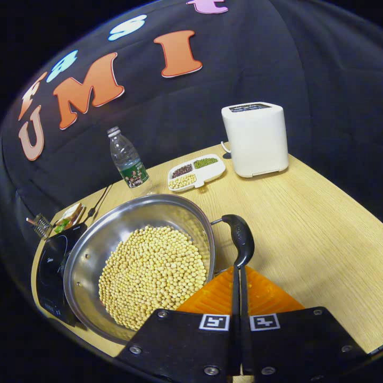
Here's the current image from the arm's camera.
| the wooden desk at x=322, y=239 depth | 6.9 inches. |
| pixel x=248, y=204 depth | 12.0 inches. |
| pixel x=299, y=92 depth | 21.5 inches. |
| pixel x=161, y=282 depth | 8.5 inches. |
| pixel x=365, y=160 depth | 15.7 inches. |
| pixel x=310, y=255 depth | 6.6 inches. |
